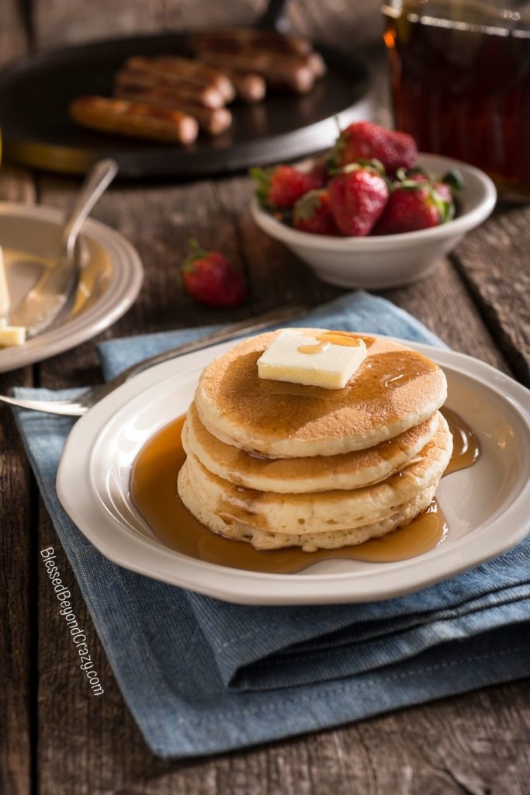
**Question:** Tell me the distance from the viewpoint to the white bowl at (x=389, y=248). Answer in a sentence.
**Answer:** As far as I can tell, the white bowl at (x=389, y=248) is 801 mm from the camera.

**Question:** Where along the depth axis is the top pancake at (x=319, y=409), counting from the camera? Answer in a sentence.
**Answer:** In camera coordinates, the top pancake at (x=319, y=409) has a depth of 612 mm.

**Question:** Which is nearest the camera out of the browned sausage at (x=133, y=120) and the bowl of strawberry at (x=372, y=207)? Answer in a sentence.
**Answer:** Measured from the camera, the closer of the browned sausage at (x=133, y=120) and the bowl of strawberry at (x=372, y=207) is the bowl of strawberry.

